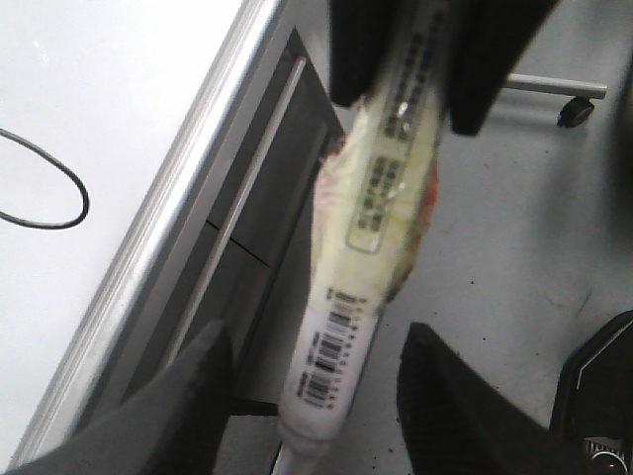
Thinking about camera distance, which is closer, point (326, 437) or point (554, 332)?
point (326, 437)

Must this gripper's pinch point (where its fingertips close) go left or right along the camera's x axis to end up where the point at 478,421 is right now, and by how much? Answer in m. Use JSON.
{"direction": "right", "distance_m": 0.025}

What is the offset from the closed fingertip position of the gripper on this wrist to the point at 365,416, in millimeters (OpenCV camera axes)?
(94, 351, 834)

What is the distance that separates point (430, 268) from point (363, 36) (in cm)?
99.0

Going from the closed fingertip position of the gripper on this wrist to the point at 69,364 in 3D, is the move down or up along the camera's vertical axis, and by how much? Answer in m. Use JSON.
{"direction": "down", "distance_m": 0.037}

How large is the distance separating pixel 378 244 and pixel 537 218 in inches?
40.03

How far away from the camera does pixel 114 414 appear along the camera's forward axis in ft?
0.243

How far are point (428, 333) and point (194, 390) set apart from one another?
0.168 feet

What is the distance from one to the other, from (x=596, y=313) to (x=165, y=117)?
35.34 inches

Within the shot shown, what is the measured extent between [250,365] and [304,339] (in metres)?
0.994

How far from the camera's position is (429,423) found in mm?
90

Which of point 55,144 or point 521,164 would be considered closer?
point 55,144

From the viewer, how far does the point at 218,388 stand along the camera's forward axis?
9.7cm

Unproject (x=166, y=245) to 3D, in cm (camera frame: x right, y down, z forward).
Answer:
(-8.2, 1.5, 26.6)

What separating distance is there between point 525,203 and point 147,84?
92.6 cm

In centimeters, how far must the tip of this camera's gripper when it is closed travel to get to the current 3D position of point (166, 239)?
16.8

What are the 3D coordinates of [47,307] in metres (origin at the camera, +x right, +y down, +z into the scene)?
(-0.126, 0.042, 0.231)

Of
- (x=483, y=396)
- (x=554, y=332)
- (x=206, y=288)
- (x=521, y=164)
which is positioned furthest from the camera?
(x=521, y=164)

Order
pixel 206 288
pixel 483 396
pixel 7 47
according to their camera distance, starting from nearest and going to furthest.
pixel 483 396 < pixel 7 47 < pixel 206 288

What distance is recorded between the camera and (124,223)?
0.251m

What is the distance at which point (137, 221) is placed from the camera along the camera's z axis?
255 millimetres

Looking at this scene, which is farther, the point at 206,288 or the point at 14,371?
the point at 206,288

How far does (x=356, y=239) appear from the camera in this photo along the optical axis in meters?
0.085

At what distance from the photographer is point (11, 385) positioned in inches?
8.74

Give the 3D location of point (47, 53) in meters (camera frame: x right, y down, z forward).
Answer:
(-0.126, -0.076, 0.230)

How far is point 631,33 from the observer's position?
3.608 ft

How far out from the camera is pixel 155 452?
0.064 metres
